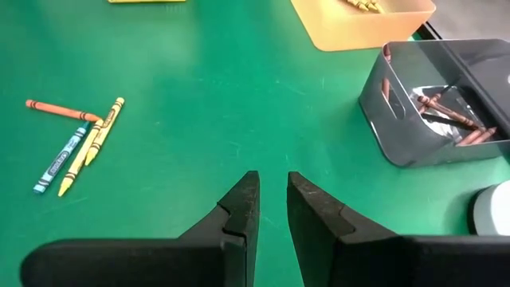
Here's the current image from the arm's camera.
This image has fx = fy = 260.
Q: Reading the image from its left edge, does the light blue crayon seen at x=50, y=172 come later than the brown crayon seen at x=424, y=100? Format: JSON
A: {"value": "no"}
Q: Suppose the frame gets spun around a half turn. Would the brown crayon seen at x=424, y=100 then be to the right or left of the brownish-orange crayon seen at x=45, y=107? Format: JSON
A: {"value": "left"}
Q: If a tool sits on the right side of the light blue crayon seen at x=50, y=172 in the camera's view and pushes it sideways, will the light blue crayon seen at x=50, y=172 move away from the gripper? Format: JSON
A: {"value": "yes"}
